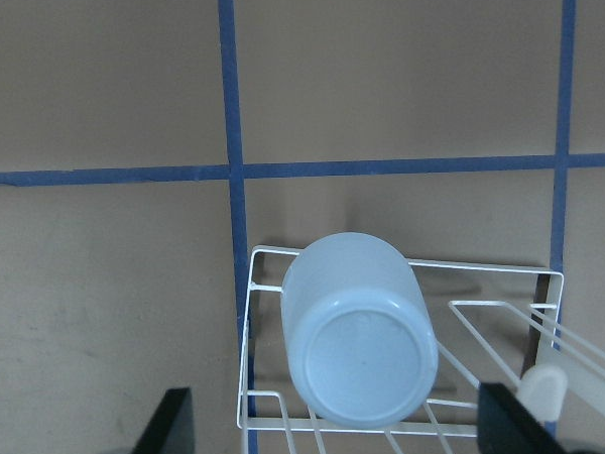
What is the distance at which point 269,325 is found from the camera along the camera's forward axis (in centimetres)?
33.8

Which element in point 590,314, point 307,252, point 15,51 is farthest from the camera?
point 590,314

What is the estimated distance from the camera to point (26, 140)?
304 mm

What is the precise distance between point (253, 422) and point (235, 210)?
15.8cm

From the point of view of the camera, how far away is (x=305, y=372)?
0.177m

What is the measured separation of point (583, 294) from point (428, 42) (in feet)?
0.726

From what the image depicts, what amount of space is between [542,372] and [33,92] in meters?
0.326

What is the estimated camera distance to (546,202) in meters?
0.345

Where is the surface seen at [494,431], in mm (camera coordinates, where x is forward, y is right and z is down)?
(132, 54, 58)

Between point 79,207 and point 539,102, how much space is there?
0.327 meters

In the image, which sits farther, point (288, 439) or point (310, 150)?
point (288, 439)

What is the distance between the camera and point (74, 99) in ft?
0.994

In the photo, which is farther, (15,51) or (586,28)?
(586,28)

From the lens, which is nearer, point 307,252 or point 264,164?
point 307,252

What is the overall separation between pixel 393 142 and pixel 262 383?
19.8 centimetres

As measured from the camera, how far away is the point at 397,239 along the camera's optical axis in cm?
33.8

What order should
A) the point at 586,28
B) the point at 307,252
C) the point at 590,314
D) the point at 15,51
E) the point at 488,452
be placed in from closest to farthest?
the point at 488,452 < the point at 307,252 < the point at 15,51 < the point at 586,28 < the point at 590,314

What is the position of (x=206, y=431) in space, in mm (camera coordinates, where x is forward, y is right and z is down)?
(347, -71, 151)

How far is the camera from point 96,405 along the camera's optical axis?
1.099ft

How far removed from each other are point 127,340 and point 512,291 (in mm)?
284

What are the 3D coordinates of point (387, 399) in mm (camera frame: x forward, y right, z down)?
(178, 32, 65)

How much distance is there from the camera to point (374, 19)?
1.030ft

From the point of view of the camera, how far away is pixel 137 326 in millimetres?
329
